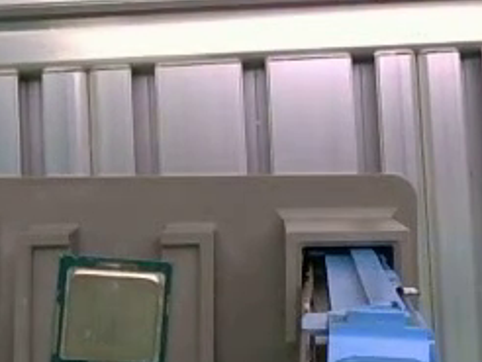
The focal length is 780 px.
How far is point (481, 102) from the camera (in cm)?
28.6
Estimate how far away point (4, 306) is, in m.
0.257
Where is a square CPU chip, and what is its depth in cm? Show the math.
Position in the image: (110, 298)
Endpoints: (57, 312), (165, 319)
Size in pixels = √((165 − 57)² + (319 − 312)²) = 108 px
True size ≈ 3.5 cm
Distance = focal length × true size / size in pixels = 780 × 3.5 / 108 = 25.3 cm
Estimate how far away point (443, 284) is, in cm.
27.8
